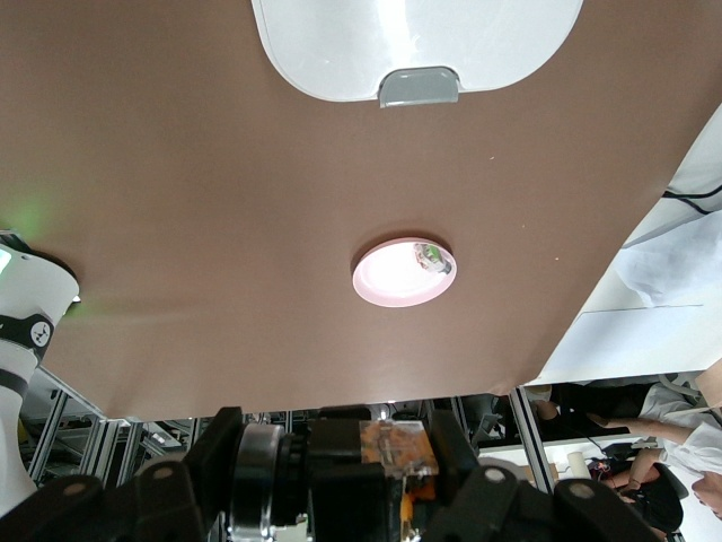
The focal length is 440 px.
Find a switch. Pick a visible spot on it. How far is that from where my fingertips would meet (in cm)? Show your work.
Where the fingertips would meet: at (337, 441), depth ≈ 16.4 cm
Switch: at (397, 446), depth ≈ 14.0 cm
Forward = object depth - fingertip depth = 14.0 - 16.4 = -2.4 cm
Right of the fingertips ≈ 2.1 cm
Down from the fingertips ≈ -0.7 cm
Total distance = sqrt(forward^2 + right^2 + down^2) = sqrt((-2.4)^2 + 2.1^2 + (-0.7)^2) = 3.3 cm
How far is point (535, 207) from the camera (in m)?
0.685
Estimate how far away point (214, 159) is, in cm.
56.5
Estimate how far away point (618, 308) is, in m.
0.974
